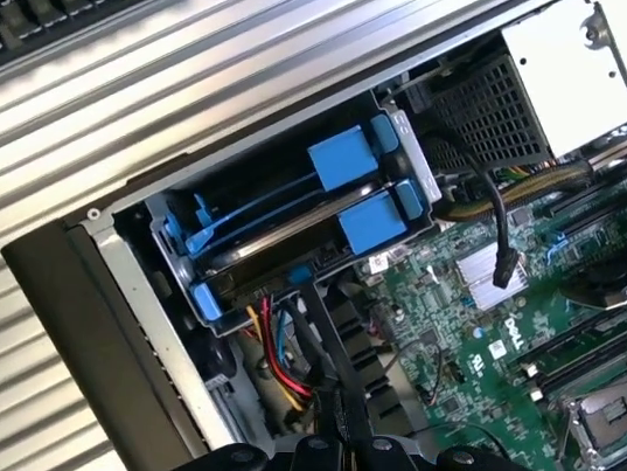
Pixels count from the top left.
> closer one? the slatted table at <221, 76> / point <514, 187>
The closer one is point <514, 187>.
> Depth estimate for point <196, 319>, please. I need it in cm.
The camera is 20.8 centimeters from point <196, 319>.
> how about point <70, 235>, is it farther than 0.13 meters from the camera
yes
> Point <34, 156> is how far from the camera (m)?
Roughly 0.339 meters from the viewpoint.
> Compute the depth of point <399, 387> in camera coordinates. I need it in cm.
I'd say 37.8 centimeters.
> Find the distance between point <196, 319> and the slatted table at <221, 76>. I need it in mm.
~218 millimeters
